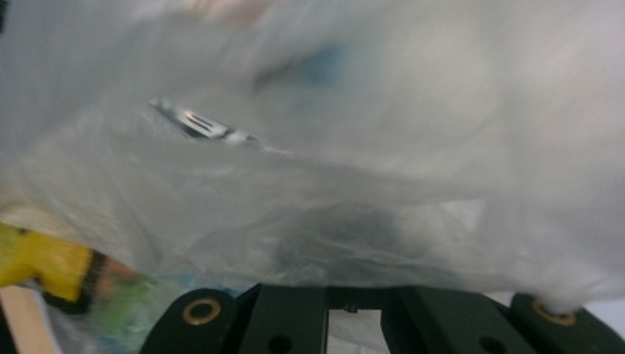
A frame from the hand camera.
So how far is the surface at column 271, row 319 from the surface at column 475, row 332?
(a) 5.4 centimeters
(b) 3.2 centimeters
(c) 9.1 centimeters
(d) 1.9 centimeters
b
From where this photo was taken, how far away is the surface at column 470, row 335?
(a) 10.5 centimeters
(b) 22.6 centimeters
(c) 4.9 centimeters
c
What distance is the surface at column 192, row 335 from the camera at?
(a) 14.8 centimeters
(b) 3.0 centimeters
(c) 8.7 centimeters
(d) 5.1 centimeters
d
depth of the surface at column 271, row 319
(a) 8.6 centimeters
(b) 5.2 centimeters
b
What distance separates the surface at column 493, row 322 from the camera?
(a) 9.2 centimeters
(b) 5.2 centimeters
(c) 16.4 centimeters
b
The surface at column 470, row 335 from the surface at column 192, row 335, distance?
(a) 2.7 centimeters
(b) 4.4 centimeters
(c) 1.6 centimeters
(d) 7.1 centimeters
b
